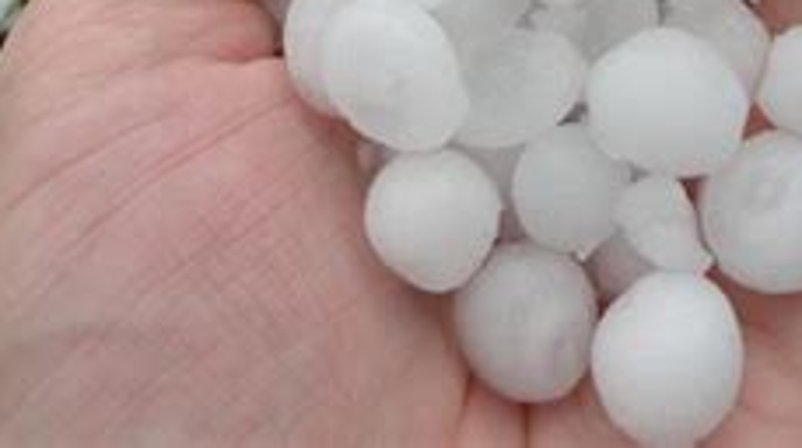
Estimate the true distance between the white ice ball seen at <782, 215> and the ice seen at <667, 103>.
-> 1.7 cm
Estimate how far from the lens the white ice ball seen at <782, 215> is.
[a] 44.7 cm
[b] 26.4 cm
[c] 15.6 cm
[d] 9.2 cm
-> b
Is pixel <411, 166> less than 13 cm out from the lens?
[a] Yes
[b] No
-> b
